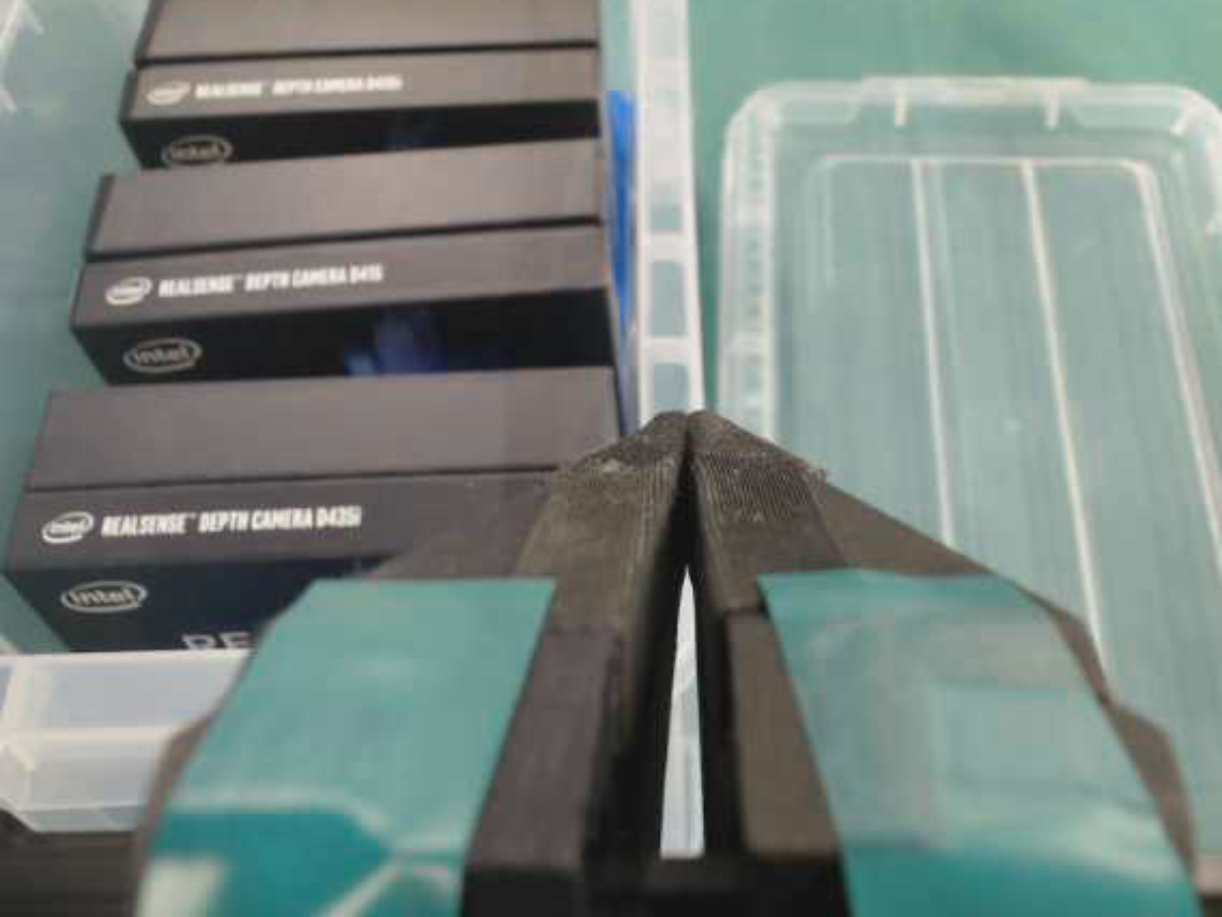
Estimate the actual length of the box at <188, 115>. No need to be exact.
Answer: approximately 14 cm
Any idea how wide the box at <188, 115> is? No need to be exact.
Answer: approximately 3 cm
